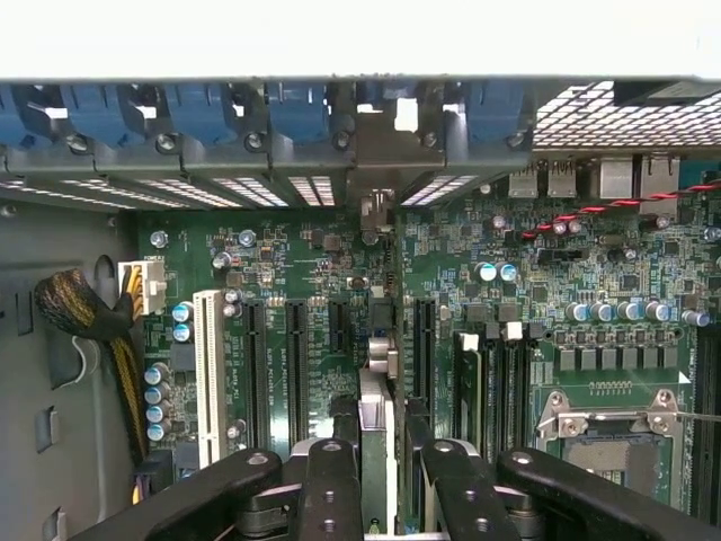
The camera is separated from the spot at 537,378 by 219 millimetres.
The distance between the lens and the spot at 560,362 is 216 millimetres.
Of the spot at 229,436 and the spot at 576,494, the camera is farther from the spot at 229,436.
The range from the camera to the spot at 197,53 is 61 millimetres.
